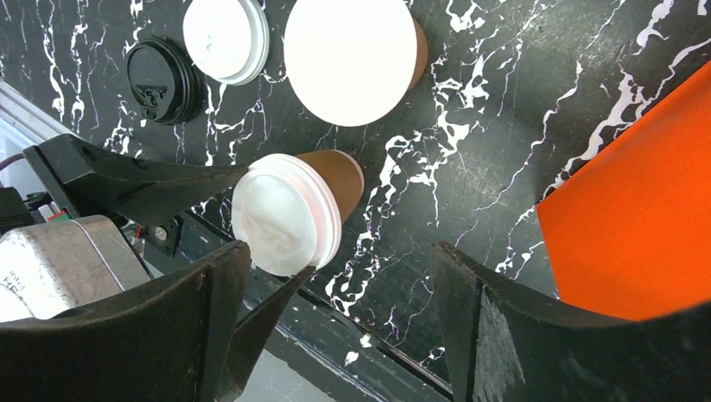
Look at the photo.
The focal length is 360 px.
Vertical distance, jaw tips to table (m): 0.19
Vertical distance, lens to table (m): 0.31
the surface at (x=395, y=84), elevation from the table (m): 0.09
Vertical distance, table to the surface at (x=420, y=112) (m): 0.00
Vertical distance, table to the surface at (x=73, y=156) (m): 0.22
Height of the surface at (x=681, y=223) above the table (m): 0.14
